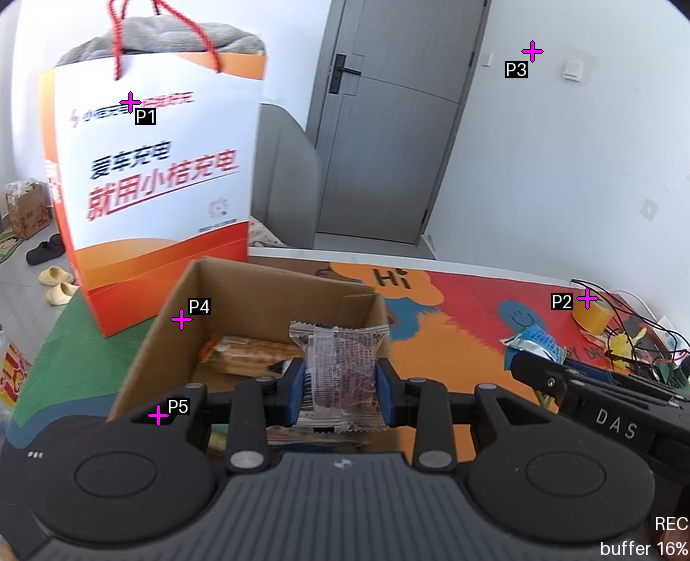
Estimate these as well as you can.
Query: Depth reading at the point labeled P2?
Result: 454 mm
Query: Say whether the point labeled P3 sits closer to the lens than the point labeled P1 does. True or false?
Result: false
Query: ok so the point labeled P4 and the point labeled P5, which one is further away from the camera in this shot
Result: the point labeled P4
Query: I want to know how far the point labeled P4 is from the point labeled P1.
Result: 180 mm
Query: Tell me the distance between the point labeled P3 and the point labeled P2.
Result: 1271 mm
